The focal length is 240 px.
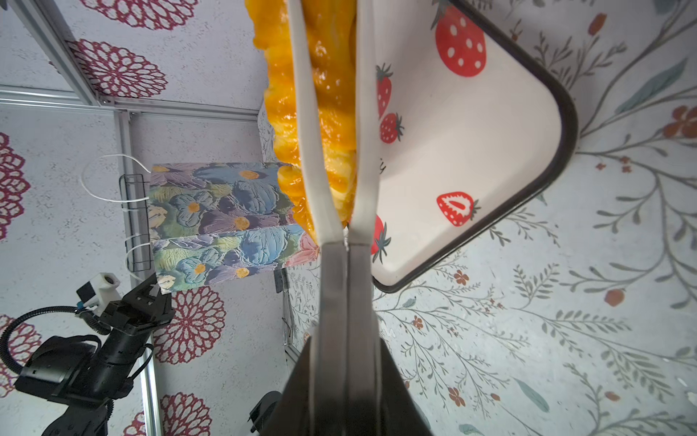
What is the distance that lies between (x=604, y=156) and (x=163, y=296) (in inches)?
23.59

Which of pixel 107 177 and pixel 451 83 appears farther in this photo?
pixel 107 177

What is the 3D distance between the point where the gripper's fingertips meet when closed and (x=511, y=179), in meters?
0.17

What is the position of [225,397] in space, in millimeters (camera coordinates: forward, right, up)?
(733, -366, -524)

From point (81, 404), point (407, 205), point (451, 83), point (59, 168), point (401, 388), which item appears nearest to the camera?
point (401, 388)

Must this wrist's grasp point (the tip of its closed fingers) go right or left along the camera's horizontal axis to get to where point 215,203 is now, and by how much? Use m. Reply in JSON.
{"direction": "left", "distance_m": 0.215}

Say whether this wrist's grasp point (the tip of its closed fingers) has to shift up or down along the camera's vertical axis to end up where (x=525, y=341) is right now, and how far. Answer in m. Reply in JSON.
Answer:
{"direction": "down", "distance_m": 0.046}

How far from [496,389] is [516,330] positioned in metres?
0.06

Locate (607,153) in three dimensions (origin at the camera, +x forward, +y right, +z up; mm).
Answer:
(144, 155, 32)

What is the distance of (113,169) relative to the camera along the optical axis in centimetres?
67.1

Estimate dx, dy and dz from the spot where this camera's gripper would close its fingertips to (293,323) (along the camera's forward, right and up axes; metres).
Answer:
(0.627, -0.157, -0.259)

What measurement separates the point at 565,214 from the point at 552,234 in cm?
1.5

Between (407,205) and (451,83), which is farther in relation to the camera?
(407,205)

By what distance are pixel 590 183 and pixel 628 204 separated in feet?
0.07

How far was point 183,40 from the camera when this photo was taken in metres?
0.54

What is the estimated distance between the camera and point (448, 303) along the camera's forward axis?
0.25 meters

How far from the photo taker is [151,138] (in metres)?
0.72

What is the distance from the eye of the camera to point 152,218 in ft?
1.12

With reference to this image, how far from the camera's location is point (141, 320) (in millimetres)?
419

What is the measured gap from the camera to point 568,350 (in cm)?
16.9

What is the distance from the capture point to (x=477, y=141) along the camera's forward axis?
0.20m

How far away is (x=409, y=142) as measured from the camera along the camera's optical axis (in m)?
0.27

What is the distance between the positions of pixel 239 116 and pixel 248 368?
0.78 m

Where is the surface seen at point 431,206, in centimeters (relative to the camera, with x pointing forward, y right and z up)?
(25.3, 8.8, 0.5)

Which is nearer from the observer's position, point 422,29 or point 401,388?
point 401,388

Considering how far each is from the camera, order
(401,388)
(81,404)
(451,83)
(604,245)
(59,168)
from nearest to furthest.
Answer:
(401,388) → (604,245) → (451,83) → (81,404) → (59,168)

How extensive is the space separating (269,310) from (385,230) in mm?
669
